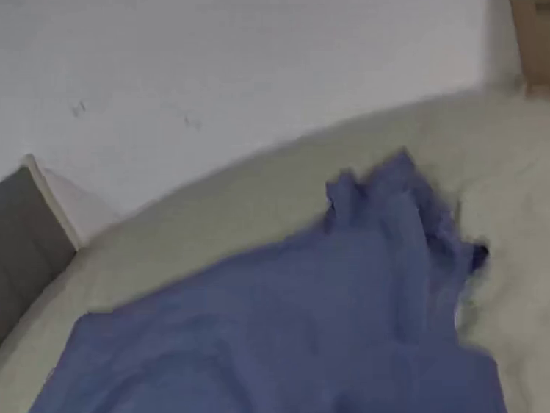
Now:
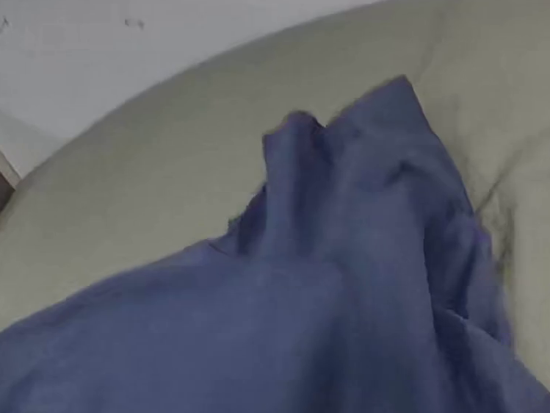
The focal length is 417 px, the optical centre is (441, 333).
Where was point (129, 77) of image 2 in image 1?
[186, 163]
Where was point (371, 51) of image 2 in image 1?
[380, 142]
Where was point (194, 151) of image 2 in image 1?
[269, 200]
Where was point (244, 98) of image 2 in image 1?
[297, 172]
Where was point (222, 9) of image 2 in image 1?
[262, 114]
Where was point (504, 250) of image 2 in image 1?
[456, 213]
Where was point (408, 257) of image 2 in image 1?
[411, 213]
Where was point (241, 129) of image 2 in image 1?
[302, 187]
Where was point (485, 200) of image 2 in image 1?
[447, 198]
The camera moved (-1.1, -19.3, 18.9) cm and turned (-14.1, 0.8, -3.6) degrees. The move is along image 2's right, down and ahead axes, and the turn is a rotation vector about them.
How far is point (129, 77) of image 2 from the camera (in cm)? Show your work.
Match in image 1: (186, 163)
Lens distortion: too large to triangulate
Depth by eye ≈ 65.8 cm
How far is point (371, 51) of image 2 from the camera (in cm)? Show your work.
Match in image 1: (380, 142)
Lens distortion: too large to triangulate
Depth by eye ≈ 44.1 cm
